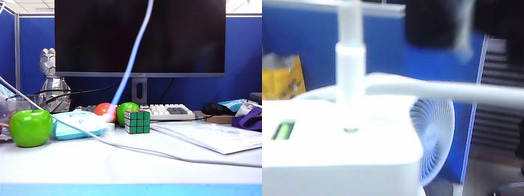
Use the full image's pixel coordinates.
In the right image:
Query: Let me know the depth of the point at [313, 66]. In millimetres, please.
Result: 920
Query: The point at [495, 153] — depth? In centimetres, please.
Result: 250.8
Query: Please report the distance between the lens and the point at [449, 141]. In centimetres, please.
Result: 69.2
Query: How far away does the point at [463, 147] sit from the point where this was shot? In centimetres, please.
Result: 90.2
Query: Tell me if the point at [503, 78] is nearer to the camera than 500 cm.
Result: Yes
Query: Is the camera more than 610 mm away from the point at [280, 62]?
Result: Yes
